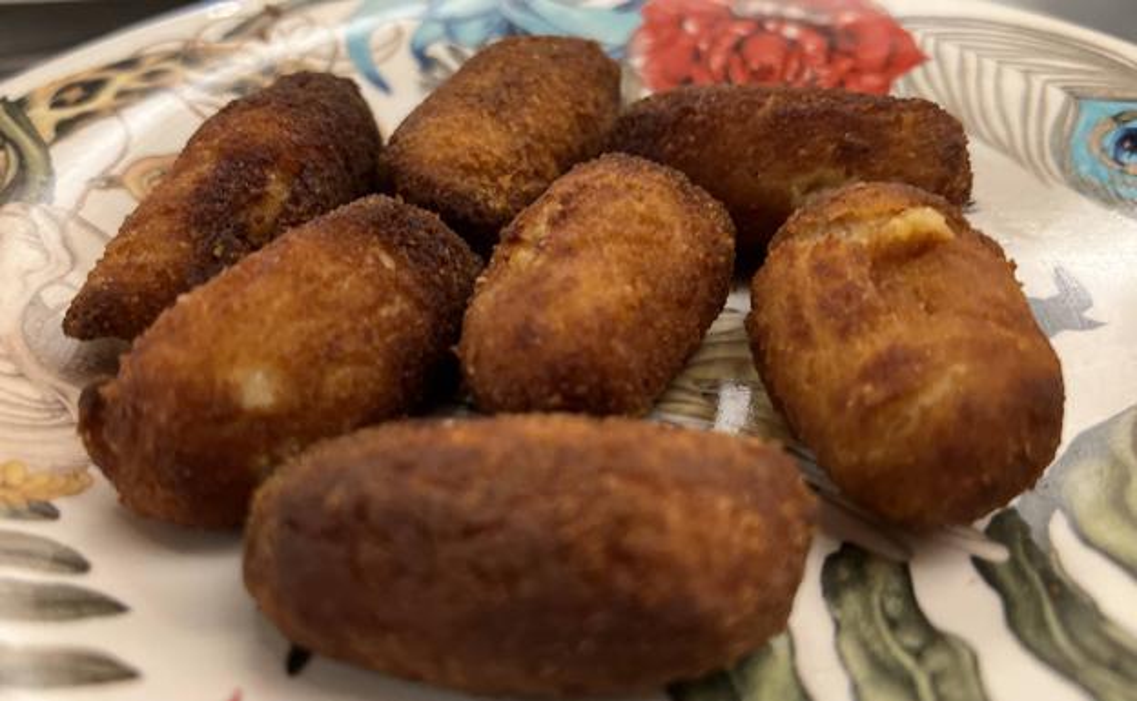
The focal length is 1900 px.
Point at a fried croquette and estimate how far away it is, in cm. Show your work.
Location: (279, 357)
Opposite edges: (108, 477), (458, 237)
Size in pixels = √((458 − 108)² + (477 − 237)²) = 424 px
Real size ≈ 6.0 cm
Depth = focal length × real size ÷ size in pixels = 1900 × 6.0 ÷ 424 = 26.9 cm
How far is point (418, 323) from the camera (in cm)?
28.3
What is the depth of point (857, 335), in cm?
26.8
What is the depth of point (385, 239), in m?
0.287
